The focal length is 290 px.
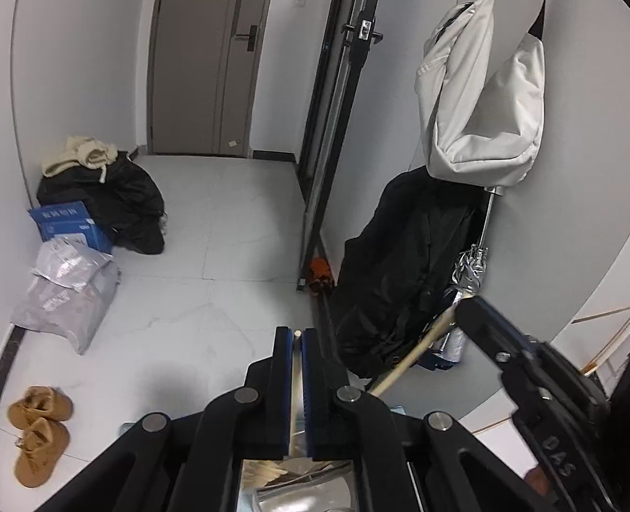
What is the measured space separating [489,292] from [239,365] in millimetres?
755

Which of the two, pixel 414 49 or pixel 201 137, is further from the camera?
pixel 201 137

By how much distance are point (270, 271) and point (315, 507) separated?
1081mm

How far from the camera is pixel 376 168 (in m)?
0.861

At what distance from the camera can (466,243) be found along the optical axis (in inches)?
16.85

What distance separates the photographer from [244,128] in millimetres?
2120

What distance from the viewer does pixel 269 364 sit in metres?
0.089

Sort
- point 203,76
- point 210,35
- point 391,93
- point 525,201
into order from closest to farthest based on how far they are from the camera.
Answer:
point 525,201 < point 391,93 < point 210,35 < point 203,76

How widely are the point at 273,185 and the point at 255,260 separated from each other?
804 millimetres

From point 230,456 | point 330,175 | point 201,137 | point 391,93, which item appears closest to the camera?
point 230,456

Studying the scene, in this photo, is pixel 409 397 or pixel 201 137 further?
pixel 201 137

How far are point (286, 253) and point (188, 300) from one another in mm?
519

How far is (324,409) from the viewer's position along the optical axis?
68 millimetres

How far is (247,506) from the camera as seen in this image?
10.58 inches

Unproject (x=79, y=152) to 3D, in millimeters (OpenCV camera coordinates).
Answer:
(-910, -419, 826)

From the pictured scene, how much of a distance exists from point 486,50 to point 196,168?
202.6 cm

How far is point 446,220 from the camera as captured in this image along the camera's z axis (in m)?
0.407

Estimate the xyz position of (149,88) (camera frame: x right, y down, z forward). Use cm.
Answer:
(-121.8, -128.6, 169.7)

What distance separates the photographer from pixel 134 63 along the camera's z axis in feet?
4.826

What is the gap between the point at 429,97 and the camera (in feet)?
1.018

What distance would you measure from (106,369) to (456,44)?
114.6cm

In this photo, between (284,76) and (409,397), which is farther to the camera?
(284,76)

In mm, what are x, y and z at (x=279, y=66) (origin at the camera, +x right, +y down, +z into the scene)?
(-233, -1399, 1841)
